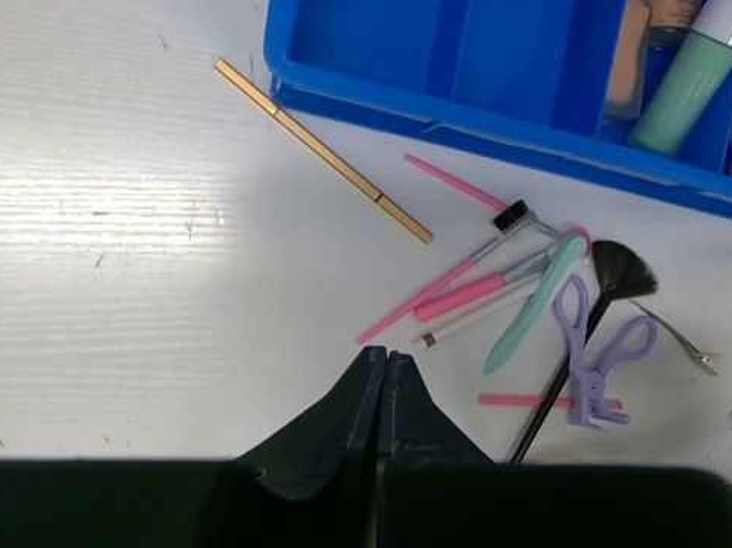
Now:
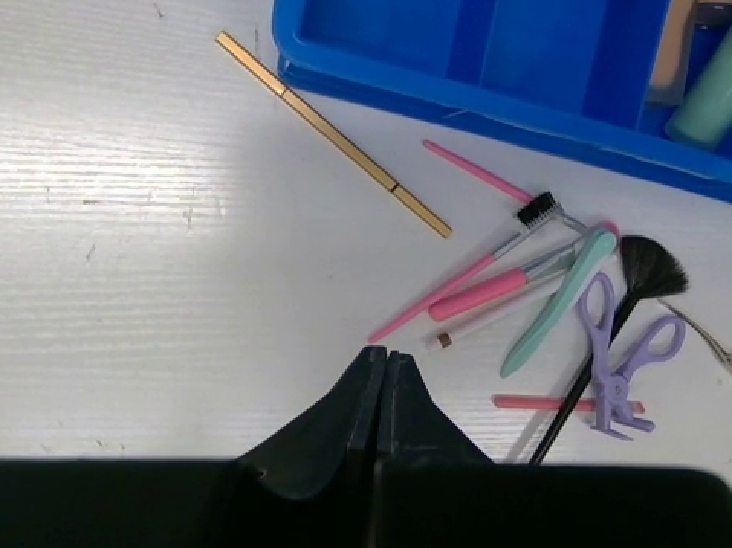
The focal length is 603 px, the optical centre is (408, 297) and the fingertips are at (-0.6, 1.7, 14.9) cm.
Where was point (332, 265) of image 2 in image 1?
[323, 270]
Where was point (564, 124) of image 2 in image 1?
[533, 134]
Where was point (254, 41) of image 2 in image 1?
[249, 68]
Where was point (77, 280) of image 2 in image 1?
[86, 285]
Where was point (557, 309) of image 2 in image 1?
[534, 309]
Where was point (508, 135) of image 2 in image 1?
[482, 148]
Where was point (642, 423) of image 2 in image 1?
[619, 417]
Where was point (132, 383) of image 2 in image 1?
[137, 383]
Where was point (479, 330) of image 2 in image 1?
[461, 330]
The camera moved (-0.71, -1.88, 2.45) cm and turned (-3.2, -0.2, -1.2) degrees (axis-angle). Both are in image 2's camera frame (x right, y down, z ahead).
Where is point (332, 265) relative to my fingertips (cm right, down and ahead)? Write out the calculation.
Match in image 1: (323, 270)
Lens distortion: small
With the camera's turn undone = (323, 270) rotated by (3.2, 0.2, 1.2) degrees = (326, 234)
Shift in y = 234 - 265 = -31 px
Pixels from centre = 234 - 297 = -63 px
Depth = (focal length × move down - pixels from centre × move ahead) / shift = (603 × (-1.88) - (-63) × 2.45) / (-31) = (-1133.64 - (-154.35)) / (-31) = -979.29 / (-31) = 31.6 cm
Right of the camera = (x - centre x) × depth / focal length = (332 - 408) × 31.6 / 603 = -4.0 cm
Down from the camera = (y - centre y) × depth / focal length = (265 - 297) × 31.6 / 603 = -1.7 cm
From the fingertips = (right, down, depth) - fingertips = (-4.0, -1.7, 31.6) - (-0.6, 1.7, 14.9) = (-3.4, -3.4, 16.7) cm
Is that point where the fingertips would close? no
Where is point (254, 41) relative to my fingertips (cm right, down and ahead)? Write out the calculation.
Match in image 1: (249, 68)
Lens distortion: small
With the camera's turn undone = (249, 68) rotated by (3.2, 0.2, 1.2) degrees = (253, 25)
Shift in y = 25 - 41 = -16 px
Pixels from centre = 25 - 297 = -272 px
Depth = (focal length × move down - pixels from centre × move ahead) / shift = (603 × (-1.88) - (-272) × 2.45) / (-16) = (-1133.64 - (-666.4)) / (-16) = -467.24 / (-16) = 29.2 cm
Right of the camera = (x - centre x) × depth / focal length = (254 - 408) × 29.2 / 603 = -7.5 cm
Down from the camera = (y - centre y) × depth / focal length = (41 - 297) × 29.2 / 603 = -12.4 cm
From the fingertips = (right, down, depth) - fingertips = (-7.5, -12.4, 29.2) - (-0.6, 1.7, 14.9) = (-6.9, -14.1, 14.3) cm
Is that point where the fingertips would close? no
